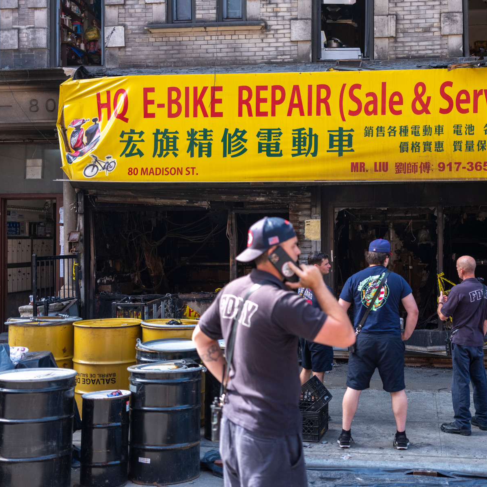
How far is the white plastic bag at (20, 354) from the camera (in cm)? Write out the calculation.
Edges: (9, 349), (28, 349)
Physical size: about 17.1 cm
Size in pixels = 28 - 9 = 19 px
Focal length: about 560 px
Distance from the camera = focal length * physical size / size in pixels = 560 * 17.1 / 19 = 504.0 cm
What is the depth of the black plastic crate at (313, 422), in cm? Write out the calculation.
Edges: (327, 404), (303, 440)
Physical size: about 43.3 cm
Size in pixels = sqrt((327 - 303)^2 + (440 - 404)^2) = 43 px
Distance from the camera = focal length * physical size / size in pixels = 560 * 43.3 / 43 = 563.9 cm
